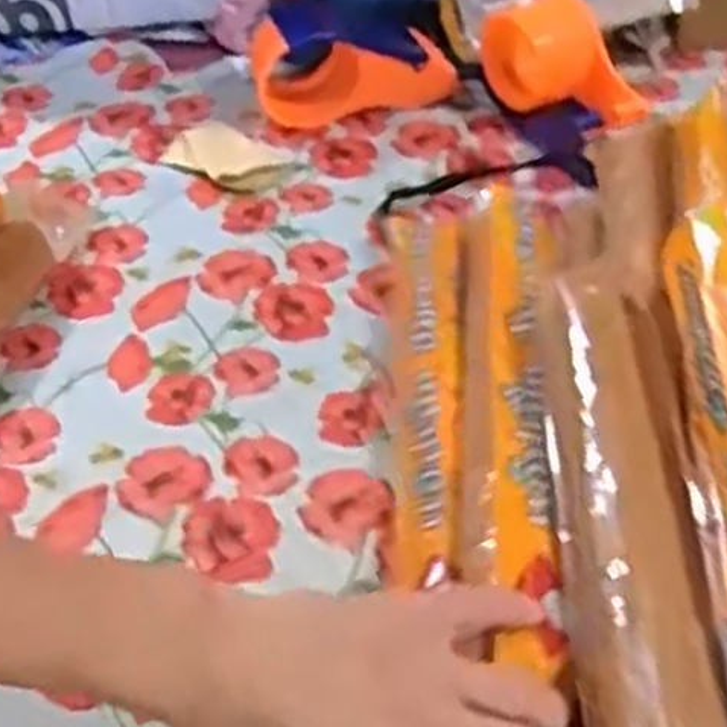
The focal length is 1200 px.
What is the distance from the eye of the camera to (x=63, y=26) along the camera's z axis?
98.2 centimetres

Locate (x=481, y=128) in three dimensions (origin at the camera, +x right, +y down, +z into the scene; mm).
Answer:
(86, -174, 899)

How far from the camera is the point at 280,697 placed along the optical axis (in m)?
0.447

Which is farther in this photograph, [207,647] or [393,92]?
[393,92]

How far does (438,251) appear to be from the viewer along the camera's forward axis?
72.8 cm

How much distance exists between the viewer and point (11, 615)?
16.08 inches

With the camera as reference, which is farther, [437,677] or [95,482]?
[95,482]

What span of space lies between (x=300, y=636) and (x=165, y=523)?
0.573 ft

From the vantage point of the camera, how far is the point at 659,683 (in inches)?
19.56

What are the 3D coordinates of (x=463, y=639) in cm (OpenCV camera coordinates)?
(3.8, 10.9, 50.7)

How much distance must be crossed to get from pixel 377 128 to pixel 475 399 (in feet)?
1.095

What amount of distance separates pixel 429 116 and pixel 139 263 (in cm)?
26.7

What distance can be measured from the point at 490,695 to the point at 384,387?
24.6 cm

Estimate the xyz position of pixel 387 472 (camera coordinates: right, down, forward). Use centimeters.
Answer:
(1.1, 5.5, 64.1)

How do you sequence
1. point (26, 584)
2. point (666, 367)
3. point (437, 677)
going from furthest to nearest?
point (666, 367) → point (437, 677) → point (26, 584)

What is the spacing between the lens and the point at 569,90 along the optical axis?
895 millimetres

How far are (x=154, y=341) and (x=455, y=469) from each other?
21.4 cm

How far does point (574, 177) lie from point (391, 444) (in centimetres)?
28.4

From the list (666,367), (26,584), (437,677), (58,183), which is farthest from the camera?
(58,183)

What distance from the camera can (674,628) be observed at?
512 mm

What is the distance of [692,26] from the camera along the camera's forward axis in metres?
0.990

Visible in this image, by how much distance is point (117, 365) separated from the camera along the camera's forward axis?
27.39 inches

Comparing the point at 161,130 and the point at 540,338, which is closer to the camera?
the point at 540,338
